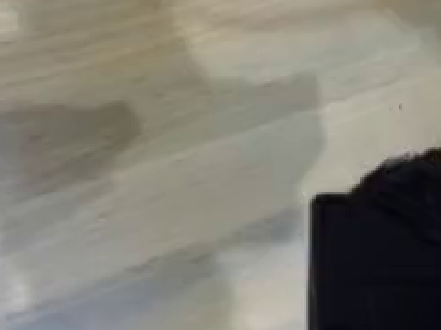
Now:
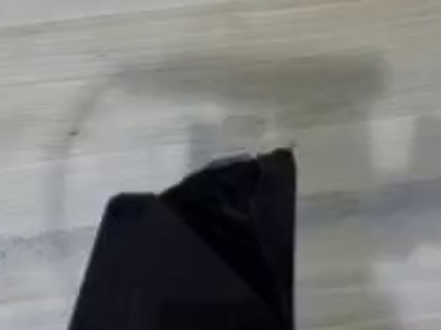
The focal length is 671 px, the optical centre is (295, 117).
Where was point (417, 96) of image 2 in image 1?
[275, 96]
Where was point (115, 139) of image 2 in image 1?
out of view
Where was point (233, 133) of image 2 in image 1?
out of view
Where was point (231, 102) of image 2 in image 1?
out of view
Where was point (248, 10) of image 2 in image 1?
out of view
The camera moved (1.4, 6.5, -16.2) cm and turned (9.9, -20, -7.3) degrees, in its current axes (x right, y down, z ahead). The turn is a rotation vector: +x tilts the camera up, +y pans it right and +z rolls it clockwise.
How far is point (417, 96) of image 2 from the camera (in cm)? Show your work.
In image 1: (275, 96)
Lens distortion: small
Corrected for the turn = (275, 96) rotated by (-9.9, 20, 7.3) degrees = (513, 229)
Disparity in y = 229 − 96 = 133 px
Pixels from centre = 229 − 117 = 112 px
Depth = (focal length × move down − pixels from centre × move ahead) ÷ disparity = (671 × 6.5 − 112 × (-16.2)) ÷ 133 = (4361.5 − (-1814.4)) ÷ 133 = 6175.9 ÷ 133 = 46.4 cm
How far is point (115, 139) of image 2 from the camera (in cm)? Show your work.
In image 1: out of view, so can't triangulate
Depth ≈ 45.3 cm
